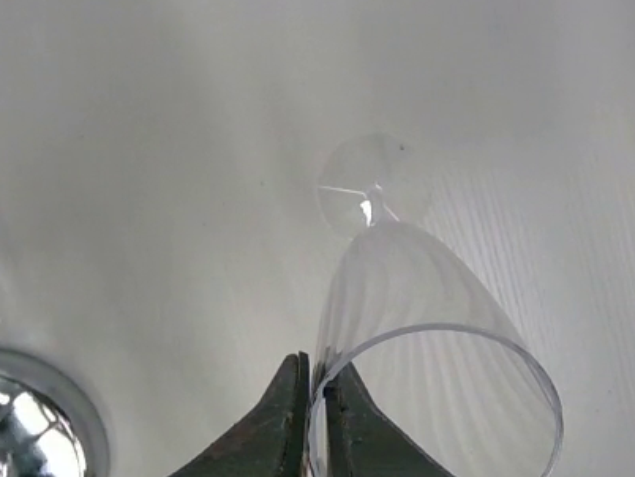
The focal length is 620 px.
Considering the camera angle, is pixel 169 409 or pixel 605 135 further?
pixel 169 409

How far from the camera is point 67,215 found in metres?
0.391

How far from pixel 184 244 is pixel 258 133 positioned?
0.271ft

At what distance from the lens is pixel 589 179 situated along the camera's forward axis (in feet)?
1.245

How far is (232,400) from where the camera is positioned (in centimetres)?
40.0

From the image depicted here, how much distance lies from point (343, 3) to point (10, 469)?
354mm

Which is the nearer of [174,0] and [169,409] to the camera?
[174,0]

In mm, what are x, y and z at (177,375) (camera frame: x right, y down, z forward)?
(-91, 89, 399)

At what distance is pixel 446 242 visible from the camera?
386 millimetres

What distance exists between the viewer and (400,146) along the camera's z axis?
0.381 meters

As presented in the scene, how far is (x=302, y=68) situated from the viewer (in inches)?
14.88

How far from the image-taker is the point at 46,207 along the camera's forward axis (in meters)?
0.391

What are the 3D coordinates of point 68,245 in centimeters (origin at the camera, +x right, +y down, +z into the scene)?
(-15.6, 0.5, 39.3)

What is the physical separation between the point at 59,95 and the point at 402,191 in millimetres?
216

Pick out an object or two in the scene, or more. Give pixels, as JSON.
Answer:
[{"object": "wine glass", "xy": [439, 326]}]

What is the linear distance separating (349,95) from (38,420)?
0.281m

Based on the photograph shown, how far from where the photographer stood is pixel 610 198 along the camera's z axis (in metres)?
0.380
